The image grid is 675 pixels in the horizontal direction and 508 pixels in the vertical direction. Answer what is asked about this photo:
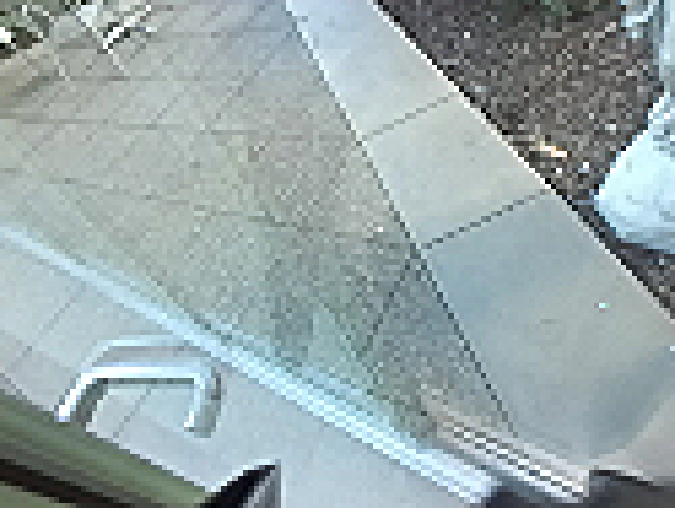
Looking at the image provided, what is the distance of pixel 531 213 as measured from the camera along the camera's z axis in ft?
4.555

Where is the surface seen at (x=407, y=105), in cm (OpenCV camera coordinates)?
(27.5, -58.1, 189.0)

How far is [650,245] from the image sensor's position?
3.890 ft

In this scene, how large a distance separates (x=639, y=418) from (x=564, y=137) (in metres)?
0.870

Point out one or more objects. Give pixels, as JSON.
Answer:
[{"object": "pale curved door handle", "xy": [143, 364]}]

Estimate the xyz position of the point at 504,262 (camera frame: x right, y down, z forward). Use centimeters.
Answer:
(46.4, 2.3, 132.7)

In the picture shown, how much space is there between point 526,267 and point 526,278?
0.113ft

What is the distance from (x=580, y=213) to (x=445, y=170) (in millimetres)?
449

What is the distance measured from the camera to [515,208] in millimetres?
1416

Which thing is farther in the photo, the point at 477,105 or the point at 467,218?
the point at 477,105

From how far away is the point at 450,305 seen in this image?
1.284 meters

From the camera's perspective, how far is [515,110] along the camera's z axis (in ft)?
5.414

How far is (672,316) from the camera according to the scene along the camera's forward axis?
1.111 m

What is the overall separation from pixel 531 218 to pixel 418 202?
353mm

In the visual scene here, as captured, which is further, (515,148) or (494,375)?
(515,148)

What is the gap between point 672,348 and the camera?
41.18 inches

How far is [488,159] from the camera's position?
1555 millimetres

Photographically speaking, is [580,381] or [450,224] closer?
[580,381]
